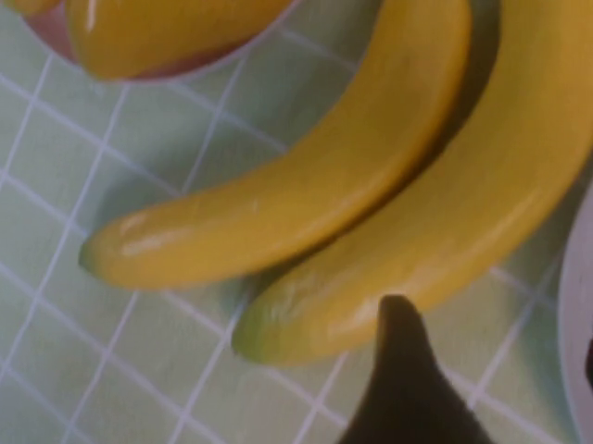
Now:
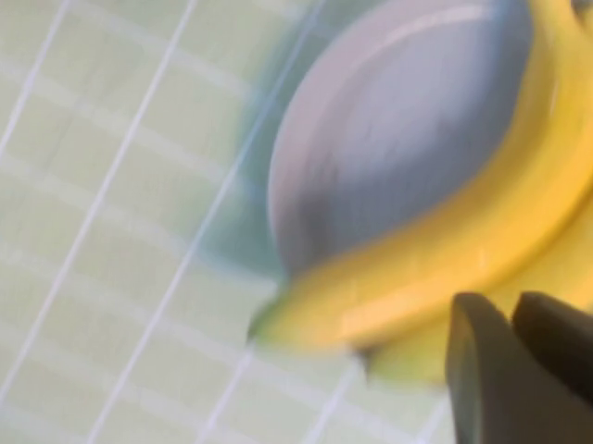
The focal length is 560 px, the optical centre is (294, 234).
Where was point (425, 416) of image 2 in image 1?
out of view
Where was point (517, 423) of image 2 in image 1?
on the gripper
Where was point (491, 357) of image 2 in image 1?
on the gripper
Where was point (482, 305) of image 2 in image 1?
on the gripper
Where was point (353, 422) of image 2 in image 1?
out of view
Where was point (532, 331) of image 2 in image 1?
on the gripper
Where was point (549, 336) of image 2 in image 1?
on the gripper
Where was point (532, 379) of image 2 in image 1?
on the gripper
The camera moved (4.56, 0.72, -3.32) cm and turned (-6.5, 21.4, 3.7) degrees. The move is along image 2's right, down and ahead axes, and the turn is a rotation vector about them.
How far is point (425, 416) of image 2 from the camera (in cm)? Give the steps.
Same point in image 1: out of view, so can't triangulate
Depth by eye ≈ 28.9 cm
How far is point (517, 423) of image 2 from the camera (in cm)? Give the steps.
Same point in image 1: it moves with the camera, so can't triangulate
Depth by eye ≈ 7.0 cm
